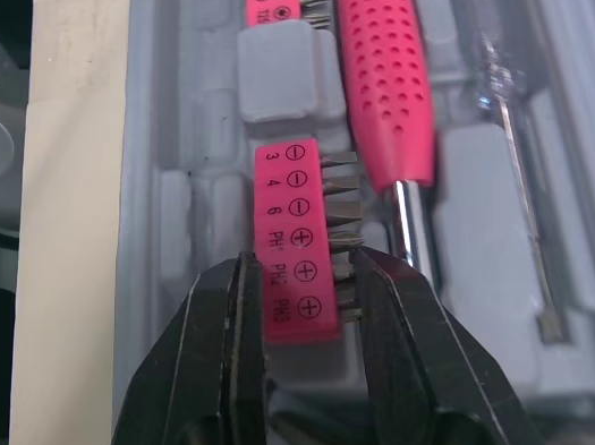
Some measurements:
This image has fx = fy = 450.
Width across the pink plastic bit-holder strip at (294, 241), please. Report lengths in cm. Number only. 1.7
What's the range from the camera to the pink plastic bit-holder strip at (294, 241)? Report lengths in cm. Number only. 10.2
